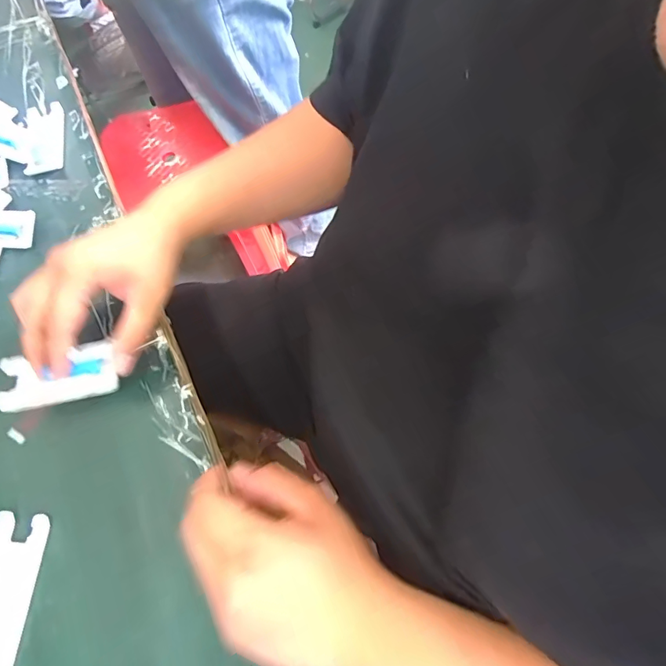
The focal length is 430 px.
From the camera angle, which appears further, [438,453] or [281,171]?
[281,171]

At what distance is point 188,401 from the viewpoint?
0.384m

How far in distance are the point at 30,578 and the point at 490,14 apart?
47.2 cm

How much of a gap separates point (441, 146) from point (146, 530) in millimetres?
350

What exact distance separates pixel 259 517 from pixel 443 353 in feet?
0.481

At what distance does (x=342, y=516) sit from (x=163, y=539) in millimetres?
154

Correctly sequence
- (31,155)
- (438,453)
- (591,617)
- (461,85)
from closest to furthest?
(461,85), (591,617), (438,453), (31,155)

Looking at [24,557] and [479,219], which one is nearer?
[479,219]

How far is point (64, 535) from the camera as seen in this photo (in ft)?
1.141

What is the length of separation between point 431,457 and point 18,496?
32.4cm

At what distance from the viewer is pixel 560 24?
17.6cm

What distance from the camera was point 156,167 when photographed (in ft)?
2.669

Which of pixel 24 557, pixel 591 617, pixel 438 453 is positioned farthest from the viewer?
pixel 24 557

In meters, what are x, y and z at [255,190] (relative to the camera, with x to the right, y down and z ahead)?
(-0.073, -0.136, 0.388)

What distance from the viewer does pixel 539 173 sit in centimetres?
20.0

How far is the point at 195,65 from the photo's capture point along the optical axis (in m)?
0.595

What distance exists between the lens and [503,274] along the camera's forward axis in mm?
228

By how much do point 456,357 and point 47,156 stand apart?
49.0cm

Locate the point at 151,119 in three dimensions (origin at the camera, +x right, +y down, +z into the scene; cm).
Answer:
(-38.3, -45.3, 82.4)

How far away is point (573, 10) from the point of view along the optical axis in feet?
0.563

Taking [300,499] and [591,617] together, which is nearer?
[591,617]

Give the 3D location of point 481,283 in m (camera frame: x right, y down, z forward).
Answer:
(0.079, -0.029, 0.239)

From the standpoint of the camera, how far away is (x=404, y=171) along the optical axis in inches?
9.96
